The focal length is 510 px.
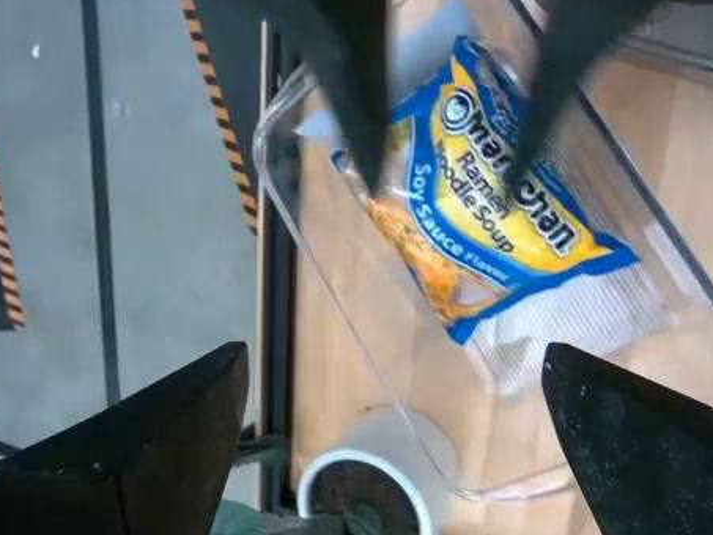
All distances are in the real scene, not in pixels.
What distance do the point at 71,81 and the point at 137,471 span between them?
1902 millimetres

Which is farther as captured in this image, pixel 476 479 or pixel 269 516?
pixel 476 479

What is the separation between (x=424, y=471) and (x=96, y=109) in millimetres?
1658

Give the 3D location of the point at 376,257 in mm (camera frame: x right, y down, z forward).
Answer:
(15, -7, 378)

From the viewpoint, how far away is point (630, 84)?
30.0 centimetres

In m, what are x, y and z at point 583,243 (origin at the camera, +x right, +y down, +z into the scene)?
(0.130, -0.014, 0.294)

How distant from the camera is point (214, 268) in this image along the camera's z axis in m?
1.46

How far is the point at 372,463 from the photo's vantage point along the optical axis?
314 mm

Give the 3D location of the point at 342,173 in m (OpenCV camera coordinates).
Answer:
(-0.011, -0.069, 0.377)

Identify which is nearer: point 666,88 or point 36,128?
point 666,88

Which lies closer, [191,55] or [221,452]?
[221,452]

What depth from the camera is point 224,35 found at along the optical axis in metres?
1.34

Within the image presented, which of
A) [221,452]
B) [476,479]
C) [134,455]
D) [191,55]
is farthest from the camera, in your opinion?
[191,55]

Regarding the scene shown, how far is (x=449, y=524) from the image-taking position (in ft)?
1.27

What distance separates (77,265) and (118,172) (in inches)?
14.85

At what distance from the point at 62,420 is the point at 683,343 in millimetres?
2080

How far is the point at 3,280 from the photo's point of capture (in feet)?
6.22

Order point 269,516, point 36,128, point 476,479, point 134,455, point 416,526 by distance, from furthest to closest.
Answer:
point 36,128 > point 476,479 > point 416,526 > point 269,516 > point 134,455

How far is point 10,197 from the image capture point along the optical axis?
181.7 centimetres

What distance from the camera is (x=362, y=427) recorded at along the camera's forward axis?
0.36 metres

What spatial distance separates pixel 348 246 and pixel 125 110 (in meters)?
1.43

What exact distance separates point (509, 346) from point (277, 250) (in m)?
0.18

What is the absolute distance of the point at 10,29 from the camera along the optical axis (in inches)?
67.21
